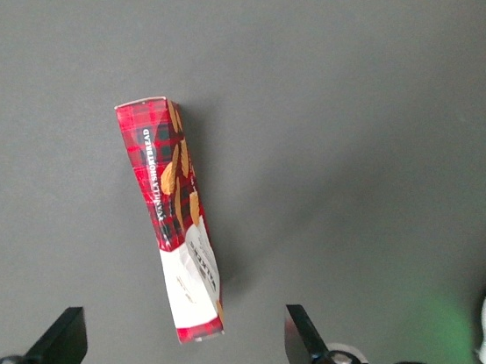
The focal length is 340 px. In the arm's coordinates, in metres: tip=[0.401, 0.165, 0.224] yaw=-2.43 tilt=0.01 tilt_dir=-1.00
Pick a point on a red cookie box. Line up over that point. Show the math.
Red cookie box: pixel (174, 222)
Where the gripper would land: (194, 223)
Offset right in the image ≈ -0.014 m
Offset up in the image ≈ 0.016 m
Image right, in the arm's axes = (cos(yaw), sin(yaw)) = (cos(-2.43), sin(-2.43)) = (-0.757, -0.653)
Image up, in the arm's axes = (-sin(yaw), cos(yaw)) = (0.653, -0.757)
Move = offset right * image right + offset up * image up = -0.014 * (-0.757, -0.653) + 0.016 * (0.653, -0.757) = (0.021, -0.003) m
New position = tip + move = (0.401, 0.165) + (0.021, -0.003) = (0.422, 0.162) m
Length of the move = sqrt(0.021^2 + (-0.003)^2) = 0.021 m
Lined up to begin with (within 0.02 m)? 0.021 >= 0.02, so no
